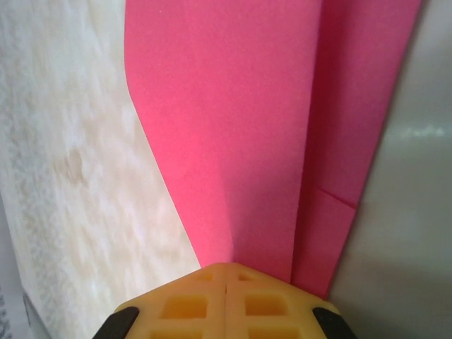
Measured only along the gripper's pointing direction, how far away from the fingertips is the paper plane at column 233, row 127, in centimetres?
1.1 centimetres

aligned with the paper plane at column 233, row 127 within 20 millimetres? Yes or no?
No

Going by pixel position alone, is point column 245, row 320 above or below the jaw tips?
Below

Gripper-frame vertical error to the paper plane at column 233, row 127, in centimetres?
Up: 4.9 centimetres

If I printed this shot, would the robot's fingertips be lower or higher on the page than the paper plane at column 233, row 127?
Lower

